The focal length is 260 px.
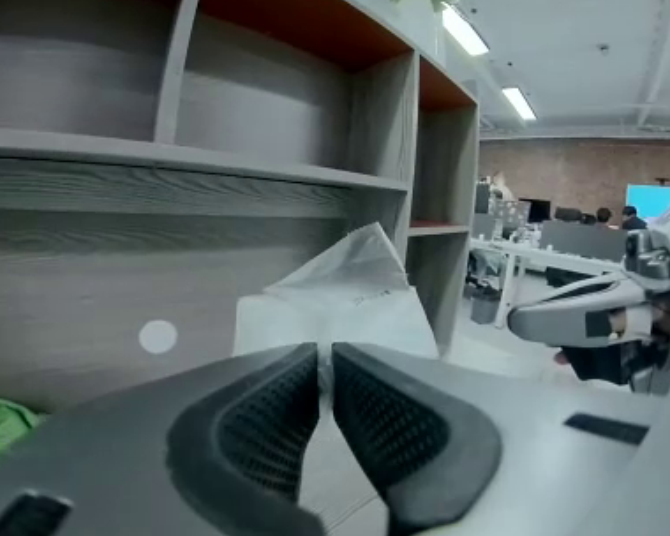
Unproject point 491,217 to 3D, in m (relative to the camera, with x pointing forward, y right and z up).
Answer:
(2.235, 1.439, 0.420)

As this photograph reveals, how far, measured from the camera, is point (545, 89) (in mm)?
2639

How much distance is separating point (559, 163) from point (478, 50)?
309.5 cm

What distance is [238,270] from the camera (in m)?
0.362

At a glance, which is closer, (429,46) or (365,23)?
(365,23)

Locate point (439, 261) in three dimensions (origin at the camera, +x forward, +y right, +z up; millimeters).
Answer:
(595, 240, 10)

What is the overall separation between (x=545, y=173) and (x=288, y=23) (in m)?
5.130

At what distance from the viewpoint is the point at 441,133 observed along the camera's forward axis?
534 mm

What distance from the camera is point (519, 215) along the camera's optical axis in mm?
2228

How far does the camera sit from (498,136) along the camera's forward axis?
13.136ft

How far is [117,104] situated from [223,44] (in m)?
0.155

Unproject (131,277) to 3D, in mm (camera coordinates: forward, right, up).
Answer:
(270, -239, -20)

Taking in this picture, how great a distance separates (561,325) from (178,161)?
0.307m

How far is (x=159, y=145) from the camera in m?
0.151

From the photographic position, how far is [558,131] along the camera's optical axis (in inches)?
130.96

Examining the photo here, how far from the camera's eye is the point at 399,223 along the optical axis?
372 millimetres

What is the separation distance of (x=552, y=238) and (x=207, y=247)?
8.173 feet

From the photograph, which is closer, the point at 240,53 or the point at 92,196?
the point at 92,196

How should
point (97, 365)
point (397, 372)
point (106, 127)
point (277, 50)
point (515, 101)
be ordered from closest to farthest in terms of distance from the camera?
point (397, 372) → point (106, 127) → point (97, 365) → point (277, 50) → point (515, 101)

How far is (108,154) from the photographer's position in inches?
5.23

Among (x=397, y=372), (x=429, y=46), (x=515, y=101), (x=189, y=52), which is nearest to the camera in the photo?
(x=397, y=372)

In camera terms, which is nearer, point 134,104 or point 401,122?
point 134,104

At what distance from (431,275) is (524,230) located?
230.7 centimetres
